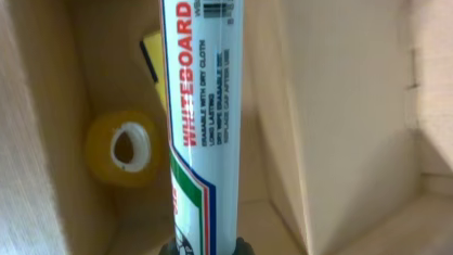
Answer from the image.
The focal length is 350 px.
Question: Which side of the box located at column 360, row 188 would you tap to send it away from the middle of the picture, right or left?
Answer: left

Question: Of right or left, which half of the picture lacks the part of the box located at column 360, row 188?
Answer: left

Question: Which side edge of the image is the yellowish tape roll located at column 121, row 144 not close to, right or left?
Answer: right

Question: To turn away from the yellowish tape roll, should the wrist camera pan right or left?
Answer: right

